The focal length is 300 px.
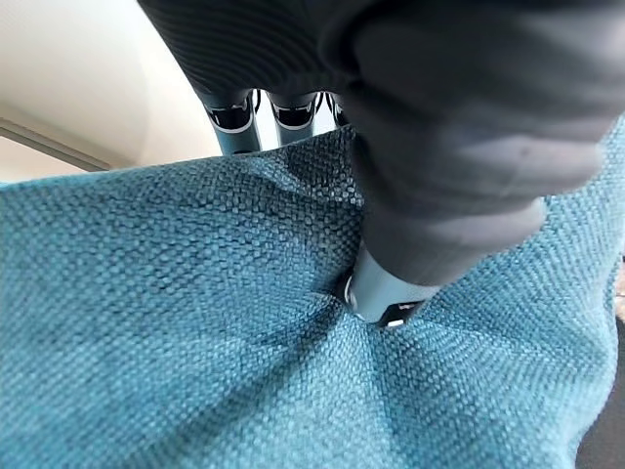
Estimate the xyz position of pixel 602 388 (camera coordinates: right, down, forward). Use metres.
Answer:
(0.089, 0.043, 0.096)

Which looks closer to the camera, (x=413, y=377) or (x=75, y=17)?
(x=413, y=377)

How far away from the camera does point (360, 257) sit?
0.085 meters

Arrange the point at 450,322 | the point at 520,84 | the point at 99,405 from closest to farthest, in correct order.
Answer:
the point at 520,84 < the point at 99,405 < the point at 450,322

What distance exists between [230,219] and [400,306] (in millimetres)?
54

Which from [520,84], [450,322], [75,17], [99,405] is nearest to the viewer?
[520,84]

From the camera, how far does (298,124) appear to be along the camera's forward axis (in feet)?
0.474

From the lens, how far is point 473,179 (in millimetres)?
52

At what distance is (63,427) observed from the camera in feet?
0.250

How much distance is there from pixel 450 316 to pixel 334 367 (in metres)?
0.041

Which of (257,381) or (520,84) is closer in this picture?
(520,84)

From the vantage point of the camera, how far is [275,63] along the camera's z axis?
2.88 inches

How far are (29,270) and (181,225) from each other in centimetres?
4.0

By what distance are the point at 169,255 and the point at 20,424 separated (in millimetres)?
53

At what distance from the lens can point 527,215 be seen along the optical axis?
6.2 cm

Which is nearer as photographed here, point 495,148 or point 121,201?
point 495,148

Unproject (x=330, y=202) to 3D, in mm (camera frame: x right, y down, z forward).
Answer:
(3, -15, 90)

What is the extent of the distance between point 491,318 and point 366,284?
0.043m

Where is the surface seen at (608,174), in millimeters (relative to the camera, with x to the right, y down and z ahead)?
(88, -24, 93)

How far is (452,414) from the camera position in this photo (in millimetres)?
89

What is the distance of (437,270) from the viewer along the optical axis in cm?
7.4

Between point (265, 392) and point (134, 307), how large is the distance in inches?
1.68

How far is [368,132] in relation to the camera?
6.1cm
